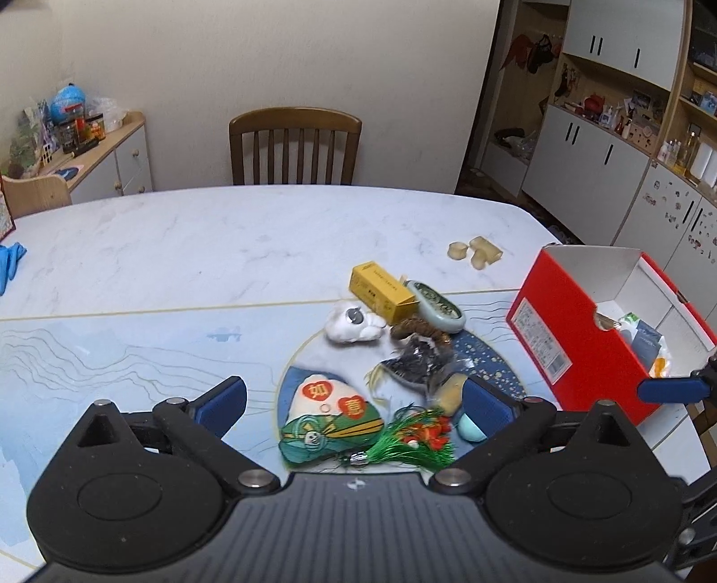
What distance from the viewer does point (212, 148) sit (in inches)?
41.97

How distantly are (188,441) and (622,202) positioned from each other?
7.758ft

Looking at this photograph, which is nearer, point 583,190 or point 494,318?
point 494,318

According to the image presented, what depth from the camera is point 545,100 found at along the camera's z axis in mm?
2058

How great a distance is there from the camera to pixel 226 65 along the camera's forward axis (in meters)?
0.871

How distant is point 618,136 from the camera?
4.858 feet

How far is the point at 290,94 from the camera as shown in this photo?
39.82 inches

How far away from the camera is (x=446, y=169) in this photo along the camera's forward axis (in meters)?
1.376

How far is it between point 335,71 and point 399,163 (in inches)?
18.70

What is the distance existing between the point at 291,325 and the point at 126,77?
115.3 cm

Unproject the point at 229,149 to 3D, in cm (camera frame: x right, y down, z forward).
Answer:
(-46.3, -54.7, 108.8)

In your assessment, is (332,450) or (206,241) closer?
(332,450)

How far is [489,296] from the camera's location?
0.425m

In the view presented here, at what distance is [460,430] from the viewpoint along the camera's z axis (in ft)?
0.876

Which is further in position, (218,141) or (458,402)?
(218,141)

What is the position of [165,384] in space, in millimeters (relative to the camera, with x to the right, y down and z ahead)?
(-176, 79, 268)

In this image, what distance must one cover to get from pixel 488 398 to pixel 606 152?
7.862 feet

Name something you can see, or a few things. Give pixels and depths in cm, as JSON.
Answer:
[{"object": "yellow box", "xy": [381, 292], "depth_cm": 35.4}, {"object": "wooden chair", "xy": [295, 119], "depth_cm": 101.5}, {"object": "green embroidered pouch", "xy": [332, 422], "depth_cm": 22.8}, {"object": "marble table", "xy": [202, 242], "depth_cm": 43.1}]
